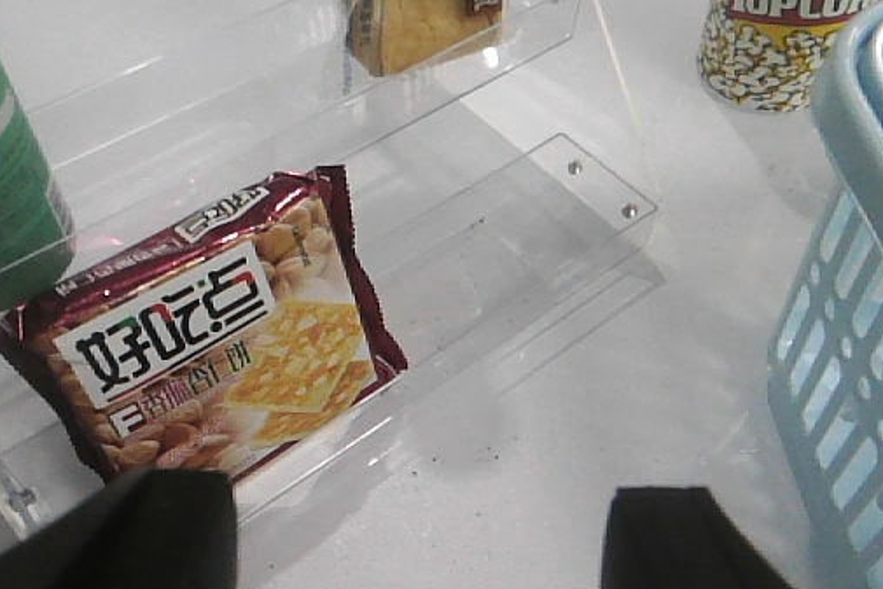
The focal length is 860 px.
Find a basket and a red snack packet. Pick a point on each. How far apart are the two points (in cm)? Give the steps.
Basket: at (880, 350), depth: about 31.9 cm
Red snack packet: at (212, 343), depth: about 34.1 cm
Difference in the image plane: about 25.3 cm
Depth difference = 34.1 - 31.9 = 2.2 cm
Distance = sqrt(difference in the image plane^2 + depth difference^2) = sqrt(25.3^2 + 2.2^2) = 25.4 cm
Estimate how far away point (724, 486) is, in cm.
41.0
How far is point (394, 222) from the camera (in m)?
0.507
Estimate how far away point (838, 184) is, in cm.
34.4
